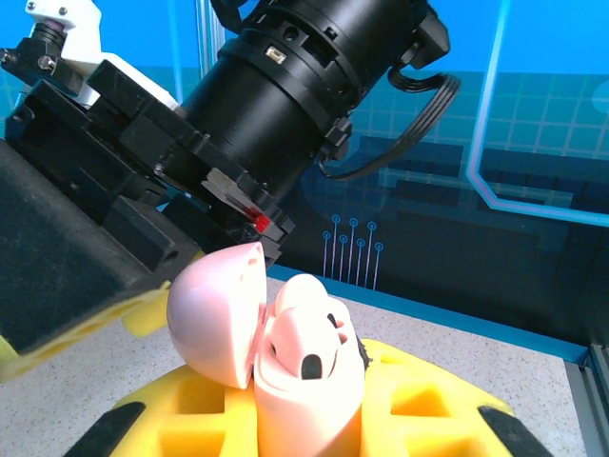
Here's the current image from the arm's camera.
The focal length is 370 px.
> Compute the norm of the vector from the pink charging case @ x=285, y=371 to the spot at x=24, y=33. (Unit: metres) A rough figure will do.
They're about 0.57 m apart.
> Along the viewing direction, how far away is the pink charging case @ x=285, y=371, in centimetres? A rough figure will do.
It's 7 cm away.
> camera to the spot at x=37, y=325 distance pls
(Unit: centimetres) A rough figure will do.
It's roughly 9 cm from the lens.
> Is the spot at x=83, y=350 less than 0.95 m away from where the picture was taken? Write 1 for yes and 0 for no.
1
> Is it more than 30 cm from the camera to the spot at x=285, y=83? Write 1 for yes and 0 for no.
0
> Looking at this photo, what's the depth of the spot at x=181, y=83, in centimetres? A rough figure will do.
Roughly 69 cm.
